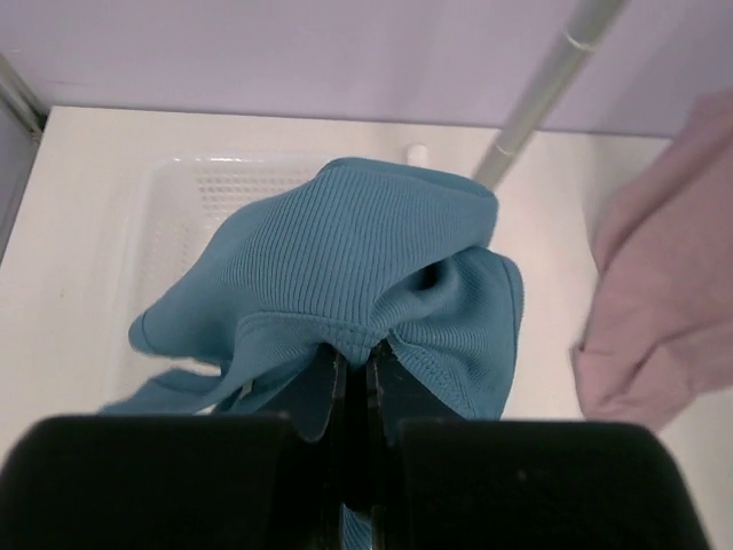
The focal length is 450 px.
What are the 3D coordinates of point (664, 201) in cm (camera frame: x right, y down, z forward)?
(35.1, -9.2, 52.3)

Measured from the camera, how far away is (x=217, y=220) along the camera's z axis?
56.1 centimetres

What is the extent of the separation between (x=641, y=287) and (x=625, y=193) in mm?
122

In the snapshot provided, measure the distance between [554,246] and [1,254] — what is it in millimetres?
711

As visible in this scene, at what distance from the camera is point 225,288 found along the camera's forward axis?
0.423 ft

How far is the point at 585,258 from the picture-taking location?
0.61 metres

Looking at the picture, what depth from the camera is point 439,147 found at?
0.66m

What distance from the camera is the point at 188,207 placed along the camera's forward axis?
53.3 centimetres

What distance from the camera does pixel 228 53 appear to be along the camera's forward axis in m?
0.55

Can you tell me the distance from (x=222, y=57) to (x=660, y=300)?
2.049ft

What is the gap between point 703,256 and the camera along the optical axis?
19.75 inches

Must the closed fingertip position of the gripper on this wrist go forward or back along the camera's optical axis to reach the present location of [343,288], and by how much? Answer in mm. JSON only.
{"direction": "back", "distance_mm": 35}

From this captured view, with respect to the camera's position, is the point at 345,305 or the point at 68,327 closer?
the point at 345,305

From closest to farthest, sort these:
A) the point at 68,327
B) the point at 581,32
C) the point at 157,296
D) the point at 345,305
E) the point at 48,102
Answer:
1. the point at 345,305
2. the point at 581,32
3. the point at 157,296
4. the point at 68,327
5. the point at 48,102

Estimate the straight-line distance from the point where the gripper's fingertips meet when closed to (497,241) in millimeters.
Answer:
497

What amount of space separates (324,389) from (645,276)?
0.58 m

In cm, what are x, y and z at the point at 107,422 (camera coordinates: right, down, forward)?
(-2.1, 1.1, 3.5)

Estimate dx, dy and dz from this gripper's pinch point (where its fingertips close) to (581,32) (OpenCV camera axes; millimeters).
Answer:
(121, -157, 98)

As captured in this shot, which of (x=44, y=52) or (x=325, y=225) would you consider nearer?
(x=325, y=225)

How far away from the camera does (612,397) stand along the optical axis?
1.718 ft

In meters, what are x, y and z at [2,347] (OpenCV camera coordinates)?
(-0.404, 0.076, 0.488)

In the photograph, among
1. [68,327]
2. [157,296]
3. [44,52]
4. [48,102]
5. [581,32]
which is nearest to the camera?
[581,32]

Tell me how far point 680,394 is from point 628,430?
2.031ft

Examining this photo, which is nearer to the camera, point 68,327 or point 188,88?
point 68,327

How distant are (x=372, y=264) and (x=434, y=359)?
1.25 inches

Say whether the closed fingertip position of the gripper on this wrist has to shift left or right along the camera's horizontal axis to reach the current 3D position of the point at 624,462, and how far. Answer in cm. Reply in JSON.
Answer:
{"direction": "right", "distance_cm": 2.1}

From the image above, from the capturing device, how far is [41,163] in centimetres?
58.3
